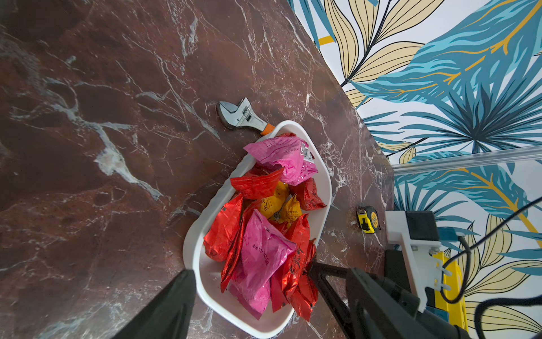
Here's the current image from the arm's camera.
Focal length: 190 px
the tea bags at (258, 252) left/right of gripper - left
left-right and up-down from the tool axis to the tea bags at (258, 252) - left: 12 mm / down: 65 mm
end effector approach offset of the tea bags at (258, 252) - 69 mm
